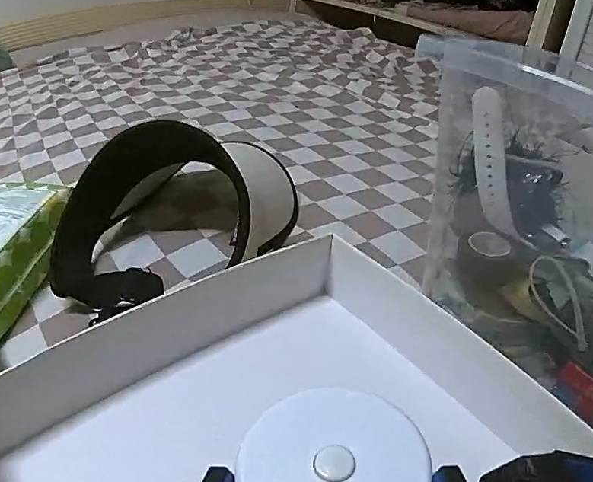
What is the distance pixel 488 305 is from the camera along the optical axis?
304 millimetres

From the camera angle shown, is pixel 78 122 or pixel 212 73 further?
pixel 212 73

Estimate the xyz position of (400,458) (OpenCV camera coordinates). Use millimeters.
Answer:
(25, 52, 102)

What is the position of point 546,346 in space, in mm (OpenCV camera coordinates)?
(165, 63, 272)

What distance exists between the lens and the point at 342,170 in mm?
530

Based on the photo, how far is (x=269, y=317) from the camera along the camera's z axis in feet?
1.040

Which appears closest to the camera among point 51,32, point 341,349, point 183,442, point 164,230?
point 183,442

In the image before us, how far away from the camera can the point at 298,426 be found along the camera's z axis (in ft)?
0.364

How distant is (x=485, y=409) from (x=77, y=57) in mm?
1014

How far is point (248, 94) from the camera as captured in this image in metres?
0.730

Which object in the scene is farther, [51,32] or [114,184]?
[51,32]

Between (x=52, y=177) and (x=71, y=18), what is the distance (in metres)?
0.802

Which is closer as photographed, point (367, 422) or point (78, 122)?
point (367, 422)

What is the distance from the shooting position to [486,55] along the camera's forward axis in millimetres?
216

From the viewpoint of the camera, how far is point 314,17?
140.5cm

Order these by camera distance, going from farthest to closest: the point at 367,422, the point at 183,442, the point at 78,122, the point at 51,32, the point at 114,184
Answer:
the point at 51,32 → the point at 78,122 → the point at 114,184 → the point at 183,442 → the point at 367,422

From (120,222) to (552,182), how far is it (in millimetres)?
351

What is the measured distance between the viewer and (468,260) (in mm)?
302

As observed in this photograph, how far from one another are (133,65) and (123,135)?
0.607m

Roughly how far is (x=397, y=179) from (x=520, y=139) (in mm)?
297

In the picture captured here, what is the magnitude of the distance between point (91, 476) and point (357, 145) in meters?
0.498

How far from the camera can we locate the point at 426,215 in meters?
0.471

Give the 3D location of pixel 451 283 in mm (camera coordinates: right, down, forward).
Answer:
(110, 28, 320)
